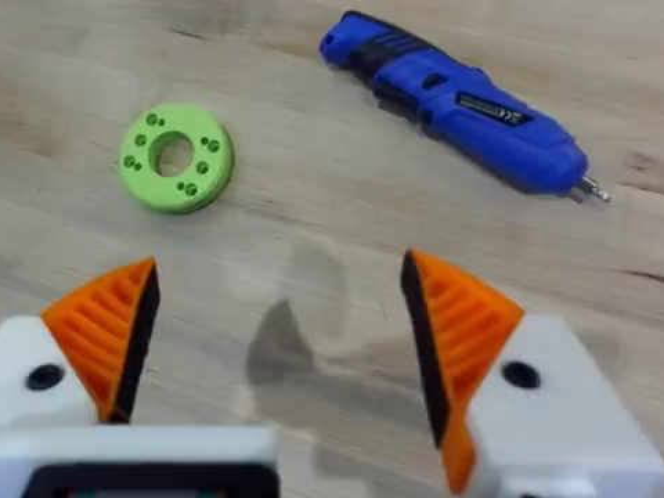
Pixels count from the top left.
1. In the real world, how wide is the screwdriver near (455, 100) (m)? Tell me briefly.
The real width of the screwdriver near (455, 100) is roughly 0.050 m.
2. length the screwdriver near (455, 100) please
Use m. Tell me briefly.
From one end to the other, the screwdriver near (455, 100) is roughly 0.236 m.
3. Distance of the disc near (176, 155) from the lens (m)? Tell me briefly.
From the lens, the disc near (176, 155) is about 0.417 m away.
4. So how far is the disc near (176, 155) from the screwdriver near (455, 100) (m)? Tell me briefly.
Taking depth into account, the disc near (176, 155) and the screwdriver near (455, 100) are 0.218 m apart.
